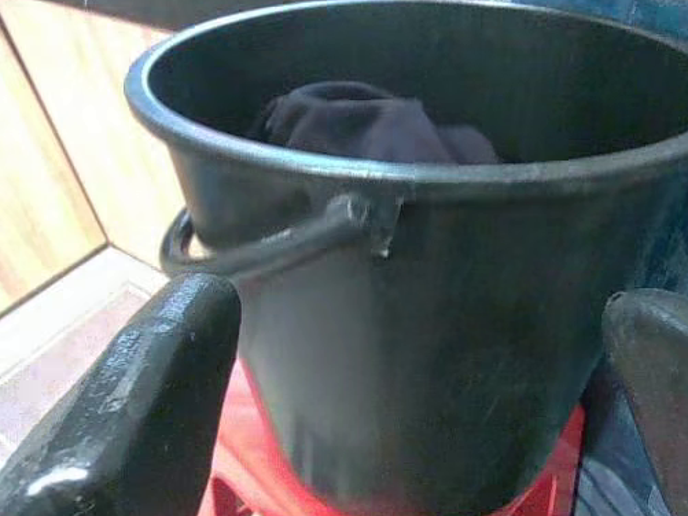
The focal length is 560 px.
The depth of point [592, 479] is 53 cm.
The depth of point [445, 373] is 26 cm.
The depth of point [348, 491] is 37 cm.
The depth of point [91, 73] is 105 cm.
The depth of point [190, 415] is 8 cm.
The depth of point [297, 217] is 20 cm.
